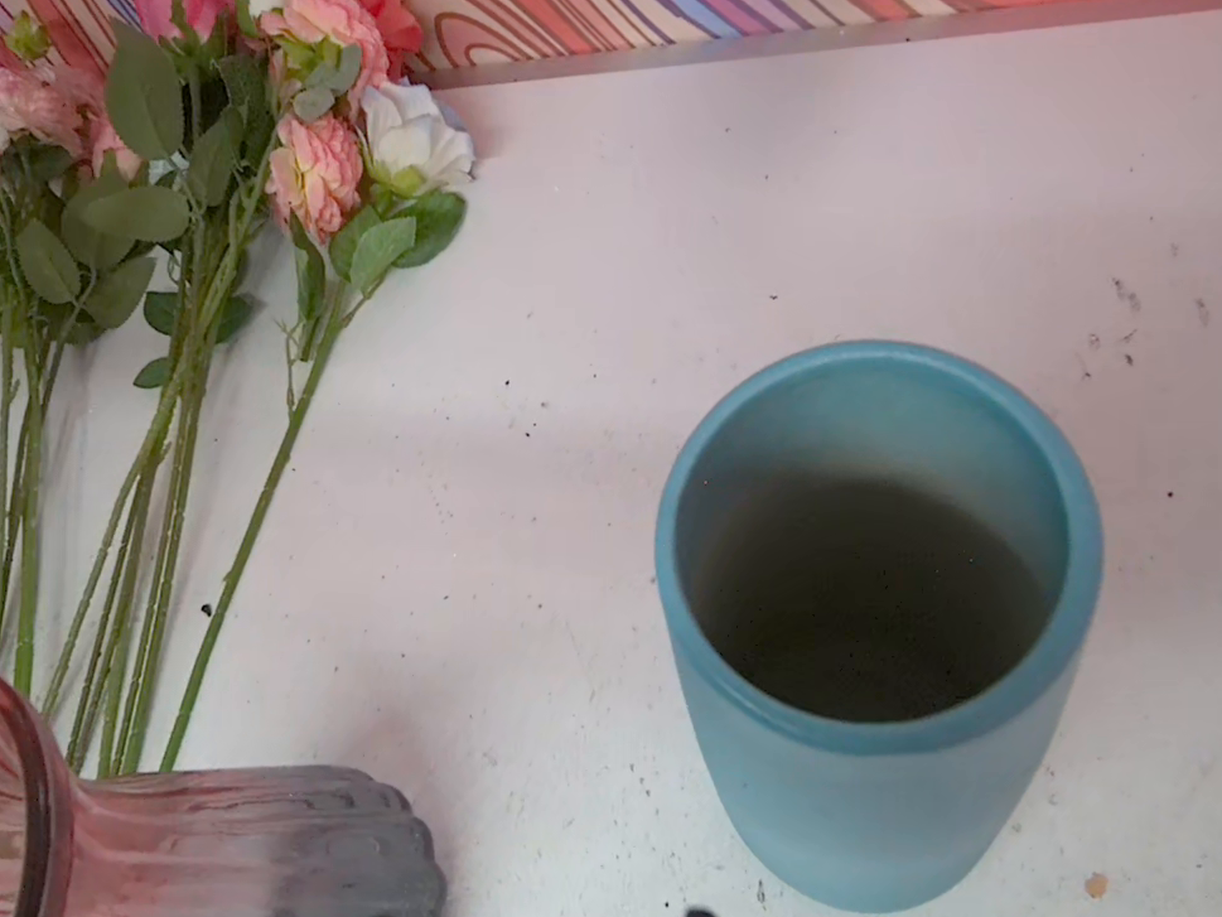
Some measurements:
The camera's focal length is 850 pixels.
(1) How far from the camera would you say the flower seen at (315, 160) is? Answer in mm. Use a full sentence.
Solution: The flower seen at (315, 160) has a depth from the camera of 487 mm.
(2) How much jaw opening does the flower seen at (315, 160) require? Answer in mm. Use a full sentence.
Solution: The flower seen at (315, 160) is approximately 51 mm in width.
